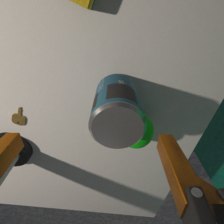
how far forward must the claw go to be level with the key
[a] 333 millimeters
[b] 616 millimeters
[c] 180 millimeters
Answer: [c]
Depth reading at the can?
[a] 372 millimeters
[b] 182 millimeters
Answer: [b]
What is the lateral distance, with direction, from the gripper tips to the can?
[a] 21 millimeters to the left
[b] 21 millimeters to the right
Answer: [b]
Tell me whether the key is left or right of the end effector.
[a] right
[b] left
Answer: [b]
